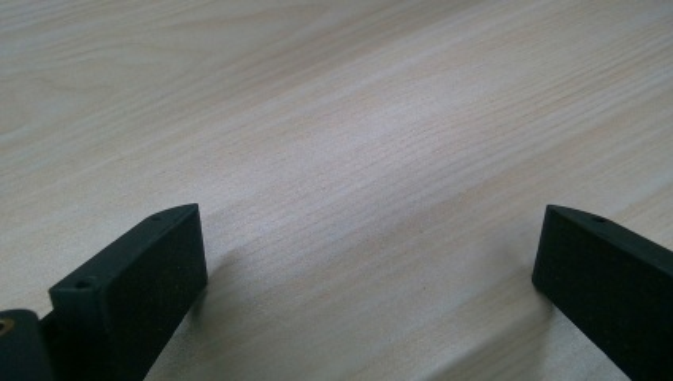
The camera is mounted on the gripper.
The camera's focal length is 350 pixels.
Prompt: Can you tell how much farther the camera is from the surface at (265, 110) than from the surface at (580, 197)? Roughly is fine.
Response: Approximately 3 centimetres.

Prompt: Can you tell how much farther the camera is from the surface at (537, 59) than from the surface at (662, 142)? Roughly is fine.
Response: Approximately 3 centimetres.

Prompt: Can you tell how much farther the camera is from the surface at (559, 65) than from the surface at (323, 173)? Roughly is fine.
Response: Approximately 3 centimetres.

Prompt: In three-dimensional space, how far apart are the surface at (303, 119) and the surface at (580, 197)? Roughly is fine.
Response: Approximately 13 centimetres.

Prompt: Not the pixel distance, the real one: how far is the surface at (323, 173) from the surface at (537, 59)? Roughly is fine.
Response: Approximately 14 centimetres.

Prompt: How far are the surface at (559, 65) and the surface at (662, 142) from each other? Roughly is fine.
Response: Approximately 6 centimetres.

